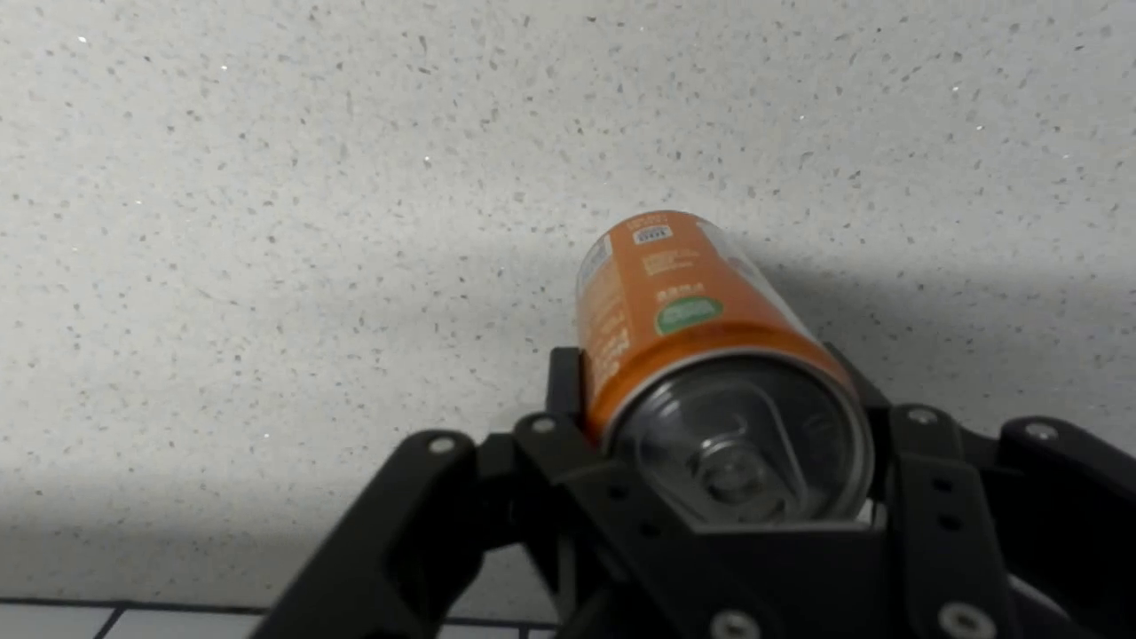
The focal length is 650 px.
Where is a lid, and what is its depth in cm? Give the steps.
Location: (743, 437)
Edge pixels: (612, 447), (868, 434)
Size in pixels = √((868 - 612)² + (447 - 434)²) = 256 px
Physical size ≈ 5.1 cm
Distance from the camera = focal length × physical size / size in pixels = 650 × 5.1 / 256 = 12.9 cm
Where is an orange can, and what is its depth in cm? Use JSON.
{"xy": [723, 405], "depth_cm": 12.8}
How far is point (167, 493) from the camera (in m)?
0.30
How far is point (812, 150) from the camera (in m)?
0.23
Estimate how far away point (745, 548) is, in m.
0.09
